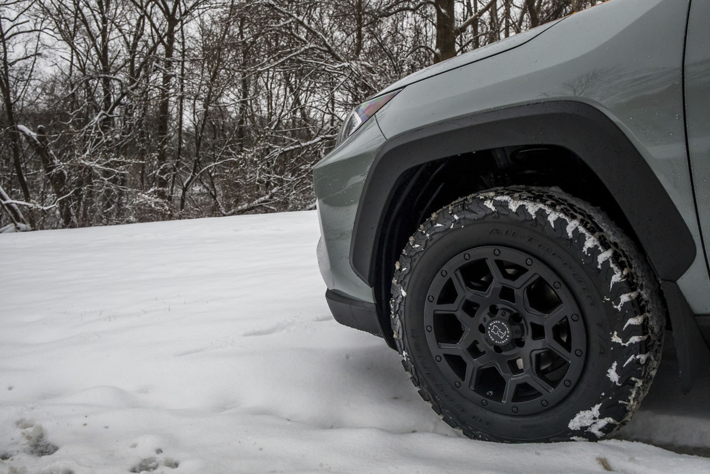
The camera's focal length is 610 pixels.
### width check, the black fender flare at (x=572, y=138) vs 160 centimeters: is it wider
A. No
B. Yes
A

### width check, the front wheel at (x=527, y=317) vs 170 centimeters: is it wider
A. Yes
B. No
B

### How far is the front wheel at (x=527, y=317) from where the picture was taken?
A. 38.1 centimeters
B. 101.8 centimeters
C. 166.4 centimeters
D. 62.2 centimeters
C

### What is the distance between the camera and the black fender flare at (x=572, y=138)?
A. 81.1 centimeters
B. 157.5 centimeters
B

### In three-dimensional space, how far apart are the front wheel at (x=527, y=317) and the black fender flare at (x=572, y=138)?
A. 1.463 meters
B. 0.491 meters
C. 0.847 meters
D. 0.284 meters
B

